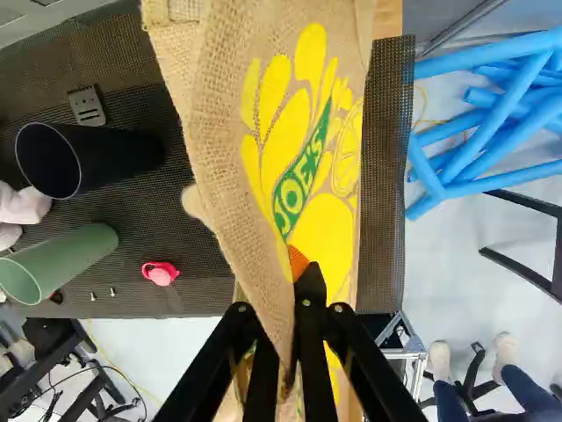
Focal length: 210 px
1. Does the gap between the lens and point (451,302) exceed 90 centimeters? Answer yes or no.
yes
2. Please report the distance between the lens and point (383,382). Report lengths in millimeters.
about 87 millimeters
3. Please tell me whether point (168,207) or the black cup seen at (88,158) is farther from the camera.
point (168,207)
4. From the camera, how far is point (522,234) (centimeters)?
about 101.4 centimeters
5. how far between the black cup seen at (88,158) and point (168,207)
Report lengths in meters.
about 0.191 meters
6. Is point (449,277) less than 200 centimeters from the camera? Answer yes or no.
yes
